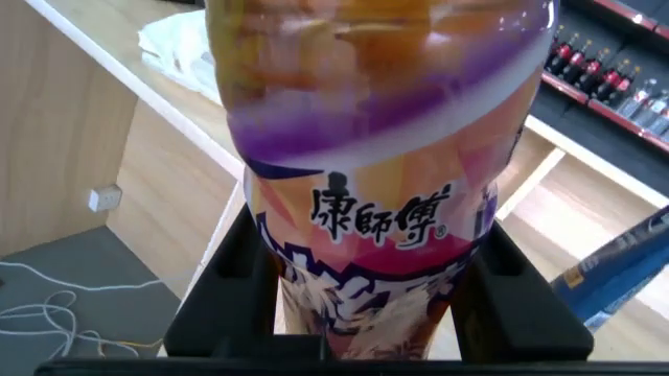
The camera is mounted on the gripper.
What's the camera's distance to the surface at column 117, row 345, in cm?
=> approximately 100.7 cm
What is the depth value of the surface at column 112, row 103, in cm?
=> approximately 101.2 cm
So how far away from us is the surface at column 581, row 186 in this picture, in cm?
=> approximately 61.1 cm
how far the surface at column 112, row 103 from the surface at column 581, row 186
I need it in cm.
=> approximately 120.3 cm
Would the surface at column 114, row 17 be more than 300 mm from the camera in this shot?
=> yes
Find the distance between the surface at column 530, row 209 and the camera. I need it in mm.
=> approximately 662 mm
